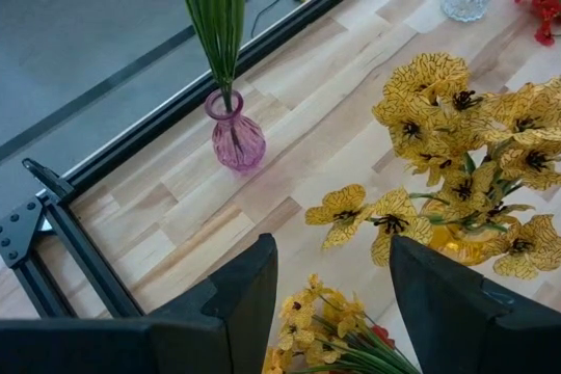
As the image shows it, is the pink vase at pixel 240,145 left or right of the yellow flower at pixel 341,211?
A: left
B: right
=> A: left
If the gripper were moved 20 mm forward, would its fingertips stop short of the yellow flower at pixel 341,211?
A: No
B: Yes
=> B: Yes
Look at the pink vase at pixel 240,145. Is the yellow flower at pixel 341,211 closer to the camera than that, or farther?
A: farther
B: closer
=> B: closer
